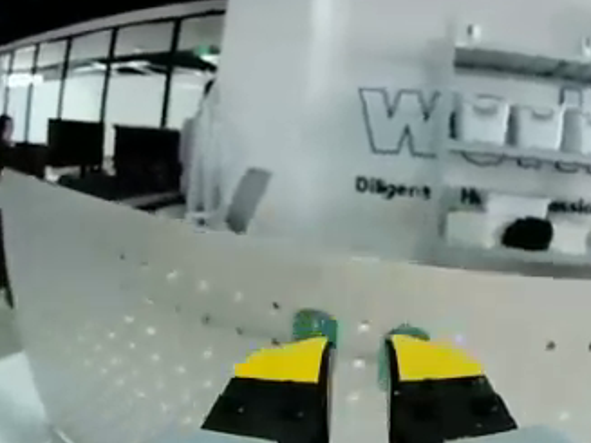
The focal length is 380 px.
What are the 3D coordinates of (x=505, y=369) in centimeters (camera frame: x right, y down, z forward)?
(11.0, 8.7, 17.8)

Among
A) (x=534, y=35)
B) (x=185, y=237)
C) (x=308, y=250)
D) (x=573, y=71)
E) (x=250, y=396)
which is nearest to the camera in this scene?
(x=250, y=396)

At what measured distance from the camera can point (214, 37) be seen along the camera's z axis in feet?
11.427

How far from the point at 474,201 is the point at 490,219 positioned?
430 mm

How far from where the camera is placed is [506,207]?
205.3 cm

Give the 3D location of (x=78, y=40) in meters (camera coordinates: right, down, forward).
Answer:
(-3.115, -2.285, 4.252)

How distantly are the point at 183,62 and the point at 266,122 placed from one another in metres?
1.712

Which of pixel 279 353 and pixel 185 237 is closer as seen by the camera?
pixel 279 353

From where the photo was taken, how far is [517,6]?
2046 millimetres

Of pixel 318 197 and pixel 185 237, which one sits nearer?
pixel 185 237

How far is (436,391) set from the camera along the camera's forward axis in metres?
0.080

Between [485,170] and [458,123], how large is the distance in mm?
758

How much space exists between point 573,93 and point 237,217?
242.1 centimetres

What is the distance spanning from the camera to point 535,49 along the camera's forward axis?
5.357ft

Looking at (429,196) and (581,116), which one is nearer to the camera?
(581,116)

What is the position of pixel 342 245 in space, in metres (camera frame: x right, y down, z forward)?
(0.344, 0.176, 2.826)

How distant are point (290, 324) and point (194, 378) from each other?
0.102 metres

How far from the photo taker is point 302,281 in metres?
0.213

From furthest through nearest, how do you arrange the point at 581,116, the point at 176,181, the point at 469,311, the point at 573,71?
the point at 176,181 > the point at 573,71 > the point at 581,116 > the point at 469,311

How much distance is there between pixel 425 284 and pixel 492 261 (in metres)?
2.516

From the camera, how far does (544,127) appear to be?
5.462ft

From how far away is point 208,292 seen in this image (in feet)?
0.790

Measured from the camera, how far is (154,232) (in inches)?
9.88
